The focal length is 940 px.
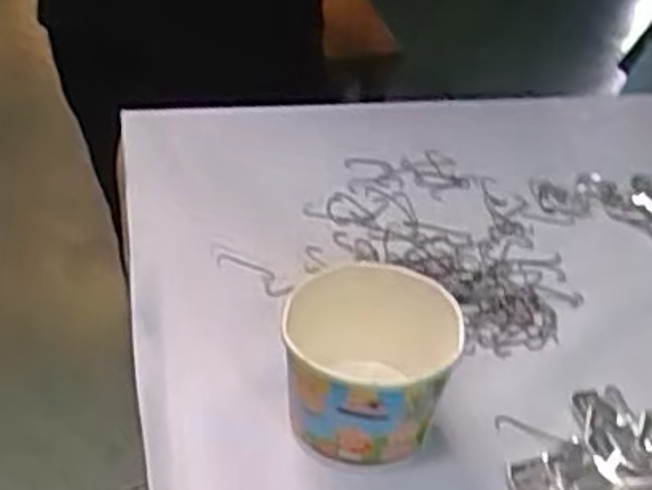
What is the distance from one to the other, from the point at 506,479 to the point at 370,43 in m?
0.991

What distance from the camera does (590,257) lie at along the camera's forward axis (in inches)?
26.40

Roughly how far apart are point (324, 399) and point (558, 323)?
20.7 centimetres

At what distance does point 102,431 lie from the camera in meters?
1.533

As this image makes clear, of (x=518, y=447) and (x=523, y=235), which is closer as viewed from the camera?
(x=518, y=447)

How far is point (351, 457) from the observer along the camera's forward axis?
1.572 feet

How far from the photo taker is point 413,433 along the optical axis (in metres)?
0.476

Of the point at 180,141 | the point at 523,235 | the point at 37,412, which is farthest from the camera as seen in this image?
the point at 37,412

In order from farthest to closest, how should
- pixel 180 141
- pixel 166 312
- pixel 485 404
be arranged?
pixel 180 141, pixel 166 312, pixel 485 404

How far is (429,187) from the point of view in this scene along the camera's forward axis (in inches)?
28.42

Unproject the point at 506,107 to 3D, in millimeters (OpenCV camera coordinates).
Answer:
(164, -122, 863)

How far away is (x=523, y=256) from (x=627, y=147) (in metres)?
0.294

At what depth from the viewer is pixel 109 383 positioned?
5.364 feet

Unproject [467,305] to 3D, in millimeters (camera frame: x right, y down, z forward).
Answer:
(93, 40, 607)

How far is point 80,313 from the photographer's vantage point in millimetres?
1846

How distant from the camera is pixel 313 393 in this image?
1.501ft

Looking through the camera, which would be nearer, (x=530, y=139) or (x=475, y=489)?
(x=475, y=489)

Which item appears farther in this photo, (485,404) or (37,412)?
(37,412)

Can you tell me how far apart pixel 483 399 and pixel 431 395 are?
0.089 m

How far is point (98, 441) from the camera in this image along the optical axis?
5.006 ft

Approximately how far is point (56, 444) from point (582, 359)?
124.0 centimetres

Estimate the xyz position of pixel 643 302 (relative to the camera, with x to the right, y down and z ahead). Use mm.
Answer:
(214, 39, 623)

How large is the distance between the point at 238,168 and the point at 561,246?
256 millimetres
